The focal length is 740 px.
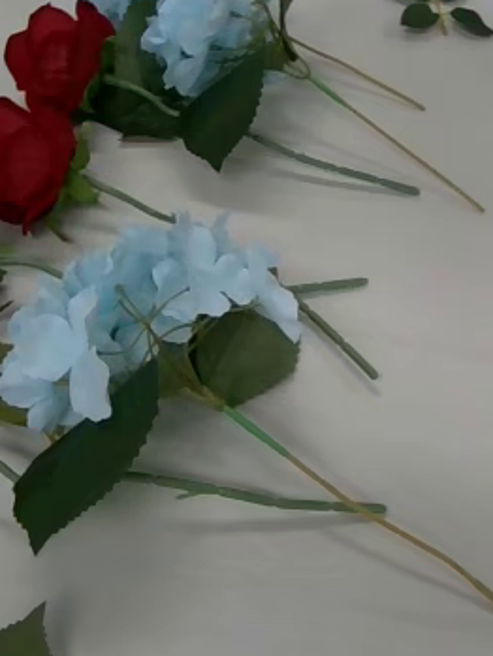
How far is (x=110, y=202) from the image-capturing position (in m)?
0.527

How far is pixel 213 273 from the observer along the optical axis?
15.20 inches

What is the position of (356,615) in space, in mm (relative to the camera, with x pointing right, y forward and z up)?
(58, 390, -151)

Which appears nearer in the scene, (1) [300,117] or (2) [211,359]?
(2) [211,359]

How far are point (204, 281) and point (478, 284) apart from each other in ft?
0.702

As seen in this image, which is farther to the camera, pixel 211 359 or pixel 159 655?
pixel 211 359

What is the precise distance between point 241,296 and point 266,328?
0.255ft

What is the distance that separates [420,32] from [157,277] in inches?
15.73

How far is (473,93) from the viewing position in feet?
1.953

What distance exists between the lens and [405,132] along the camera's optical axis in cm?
56.9

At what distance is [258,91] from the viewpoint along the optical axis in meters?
0.483

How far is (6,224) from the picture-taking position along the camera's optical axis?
513 millimetres

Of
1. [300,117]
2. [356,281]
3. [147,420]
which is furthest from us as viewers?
[300,117]

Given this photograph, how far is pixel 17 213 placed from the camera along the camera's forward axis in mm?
487

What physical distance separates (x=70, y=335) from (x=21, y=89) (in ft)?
0.840

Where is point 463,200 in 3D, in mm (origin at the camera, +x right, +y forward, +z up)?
(162, 535, 96)

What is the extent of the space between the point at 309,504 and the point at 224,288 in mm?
132

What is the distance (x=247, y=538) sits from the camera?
41.0 centimetres

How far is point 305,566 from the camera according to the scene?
0.402 meters

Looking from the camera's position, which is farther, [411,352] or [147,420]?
[411,352]

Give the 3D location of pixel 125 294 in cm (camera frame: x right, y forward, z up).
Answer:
(-6.3, 39.5, 1.8)

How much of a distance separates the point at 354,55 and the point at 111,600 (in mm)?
462

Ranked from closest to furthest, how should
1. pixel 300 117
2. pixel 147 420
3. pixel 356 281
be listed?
pixel 147 420, pixel 356 281, pixel 300 117
